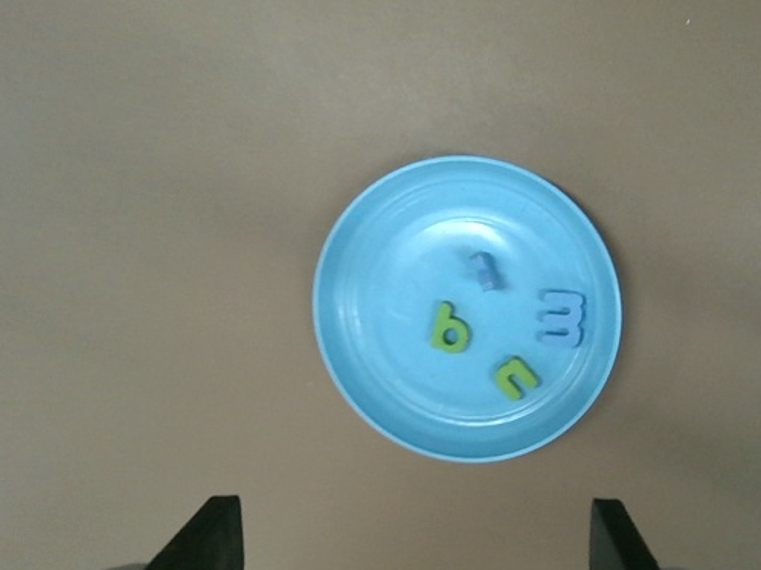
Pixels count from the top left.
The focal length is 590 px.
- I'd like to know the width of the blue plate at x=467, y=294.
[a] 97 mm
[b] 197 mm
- b
